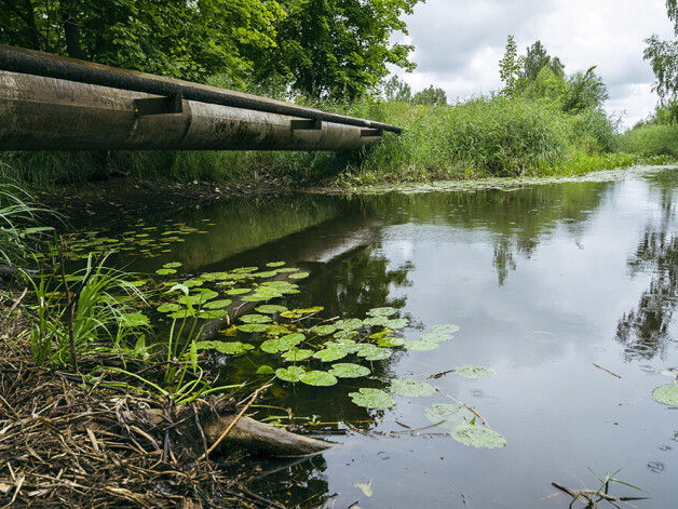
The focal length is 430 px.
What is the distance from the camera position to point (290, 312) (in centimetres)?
216

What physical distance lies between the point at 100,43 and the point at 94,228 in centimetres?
326

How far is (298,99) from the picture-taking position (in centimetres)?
1008

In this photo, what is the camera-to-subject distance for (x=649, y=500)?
99 centimetres

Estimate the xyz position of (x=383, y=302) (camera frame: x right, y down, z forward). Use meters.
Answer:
(0.24, 0.25, 2.32)

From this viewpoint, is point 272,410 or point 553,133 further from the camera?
point 553,133

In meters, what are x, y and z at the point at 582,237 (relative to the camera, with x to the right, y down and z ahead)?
(2.05, -0.15, 3.66)

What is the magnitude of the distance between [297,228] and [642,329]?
3.14 meters

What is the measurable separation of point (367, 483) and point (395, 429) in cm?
23

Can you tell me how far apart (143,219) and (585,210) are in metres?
5.10

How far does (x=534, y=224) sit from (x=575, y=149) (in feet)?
31.6

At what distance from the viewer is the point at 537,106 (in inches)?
392

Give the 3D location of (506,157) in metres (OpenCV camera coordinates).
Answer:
(3.65, -2.11, 9.46)

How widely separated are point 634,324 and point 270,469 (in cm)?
173

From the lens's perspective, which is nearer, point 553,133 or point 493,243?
point 493,243

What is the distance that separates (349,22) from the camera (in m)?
16.1

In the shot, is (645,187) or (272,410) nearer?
(272,410)

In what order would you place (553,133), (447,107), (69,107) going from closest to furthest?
1. (69,107)
2. (553,133)
3. (447,107)

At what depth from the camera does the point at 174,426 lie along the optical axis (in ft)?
3.71

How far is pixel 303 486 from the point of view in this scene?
1.07 meters

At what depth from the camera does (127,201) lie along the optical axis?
596 centimetres

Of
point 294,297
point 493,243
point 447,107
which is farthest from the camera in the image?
point 447,107

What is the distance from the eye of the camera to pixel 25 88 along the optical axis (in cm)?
268
